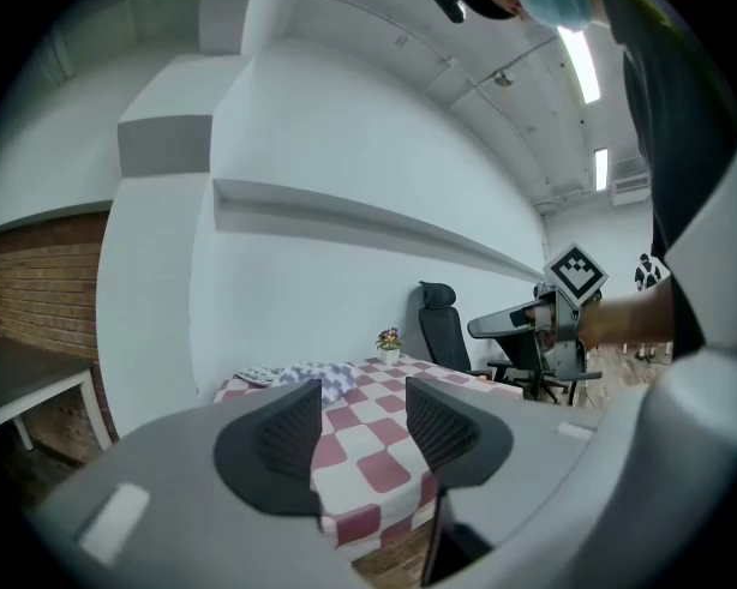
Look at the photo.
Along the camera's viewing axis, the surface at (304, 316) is 30.3 inches out.
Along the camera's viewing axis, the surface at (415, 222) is 38.1 inches out.
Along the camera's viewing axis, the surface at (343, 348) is 33.5 inches out.
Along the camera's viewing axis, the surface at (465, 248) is 55.4 inches out.
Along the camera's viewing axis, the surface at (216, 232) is 23.4 inches out.
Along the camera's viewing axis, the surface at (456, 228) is 44.2 inches out.
